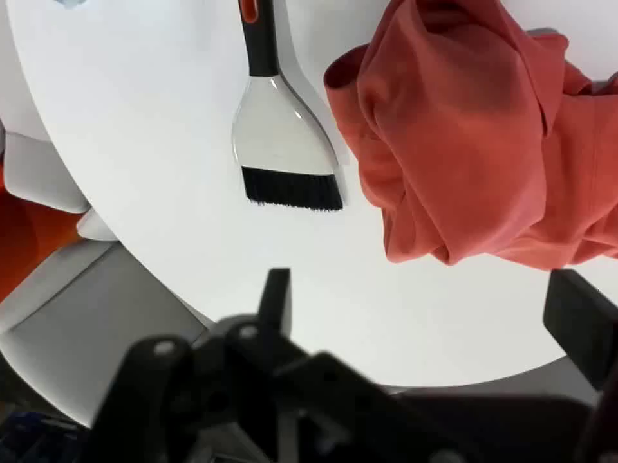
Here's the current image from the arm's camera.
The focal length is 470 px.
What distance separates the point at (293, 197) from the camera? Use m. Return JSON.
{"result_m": 0.669}
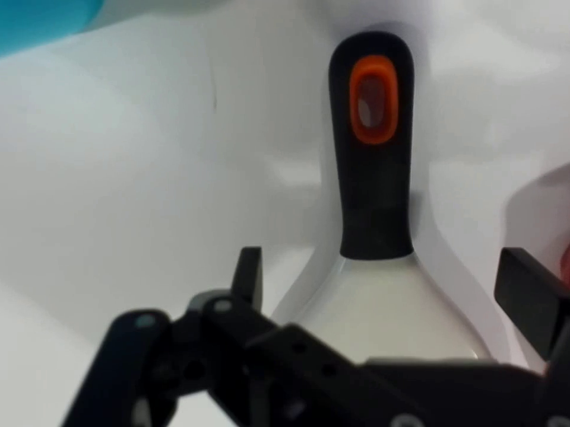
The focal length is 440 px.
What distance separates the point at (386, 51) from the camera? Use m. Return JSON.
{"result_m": 0.190}
